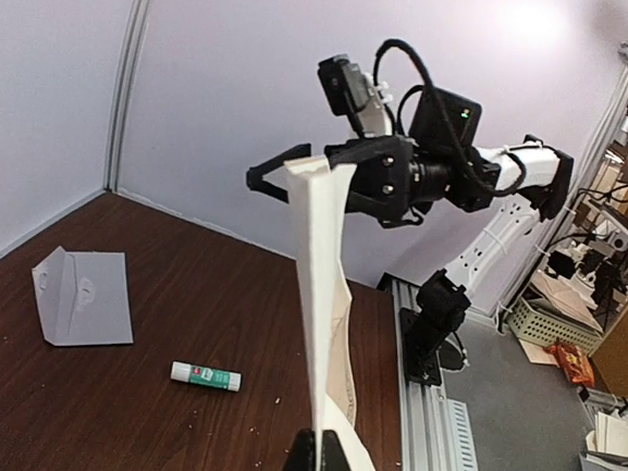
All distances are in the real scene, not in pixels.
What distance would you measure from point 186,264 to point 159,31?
1.676 ft

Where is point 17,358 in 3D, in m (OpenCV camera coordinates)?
(-0.379, 0.151, 0.344)

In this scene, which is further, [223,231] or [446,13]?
[223,231]

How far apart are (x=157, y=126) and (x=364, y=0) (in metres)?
0.516

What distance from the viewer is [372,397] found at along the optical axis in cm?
50.6

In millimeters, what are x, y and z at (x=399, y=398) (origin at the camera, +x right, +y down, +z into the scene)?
(134, 251, 518)

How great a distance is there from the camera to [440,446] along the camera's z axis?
1.473 ft

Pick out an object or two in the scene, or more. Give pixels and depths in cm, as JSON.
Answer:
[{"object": "small pale grey paper envelope", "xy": [89, 299], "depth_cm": 47.7}]

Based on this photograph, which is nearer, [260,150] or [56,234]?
[56,234]

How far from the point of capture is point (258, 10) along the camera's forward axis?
633 millimetres

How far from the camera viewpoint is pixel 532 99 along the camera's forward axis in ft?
2.041

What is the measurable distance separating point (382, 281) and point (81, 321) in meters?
0.641

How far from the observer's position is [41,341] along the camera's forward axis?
15.08 inches

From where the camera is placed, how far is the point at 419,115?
0.344 metres

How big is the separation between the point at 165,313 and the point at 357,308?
0.361 m

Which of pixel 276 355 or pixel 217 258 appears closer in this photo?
pixel 276 355

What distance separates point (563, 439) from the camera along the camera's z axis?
509 millimetres

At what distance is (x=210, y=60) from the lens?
0.687m
